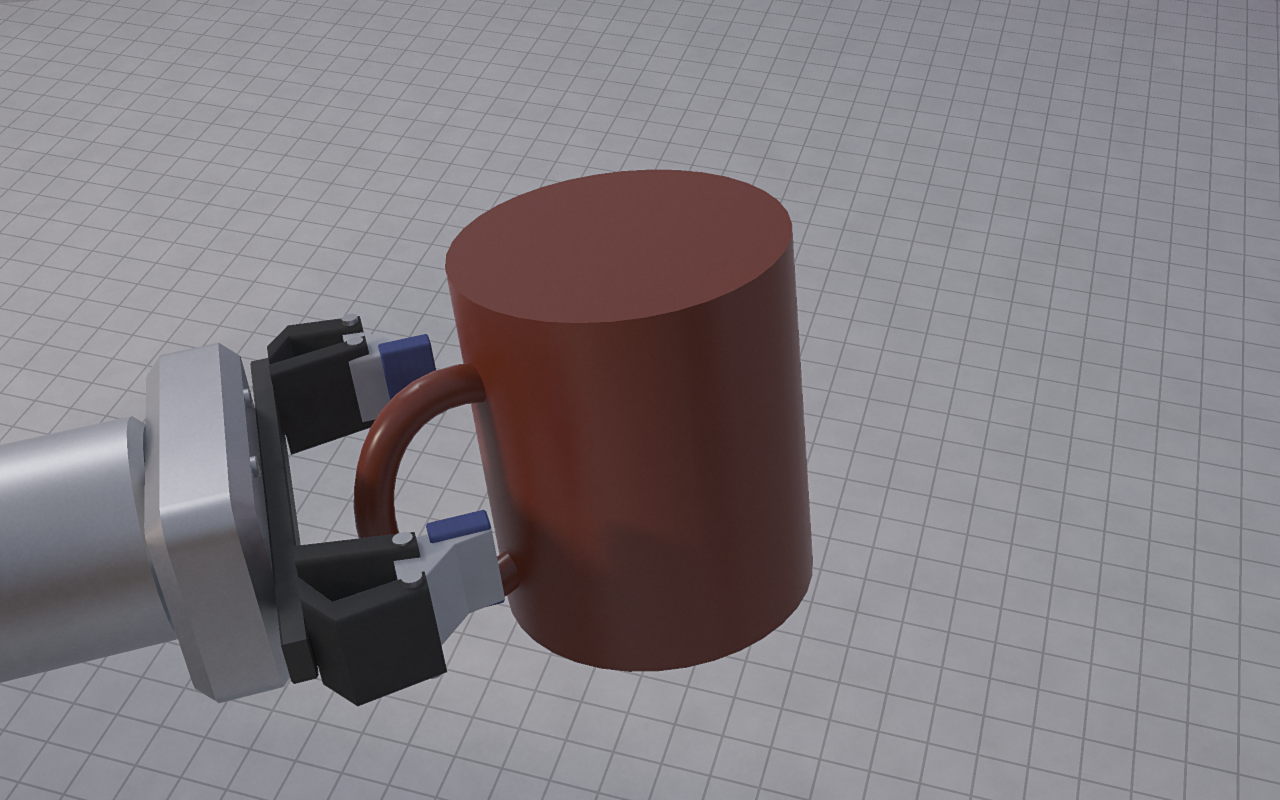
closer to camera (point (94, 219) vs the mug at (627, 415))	The mug at (627, 415)
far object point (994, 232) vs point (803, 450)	Point (994, 232)
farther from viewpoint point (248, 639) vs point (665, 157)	Point (665, 157)
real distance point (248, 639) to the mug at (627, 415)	0.10 metres
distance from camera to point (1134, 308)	2.08 metres
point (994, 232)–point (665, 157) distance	0.50 metres
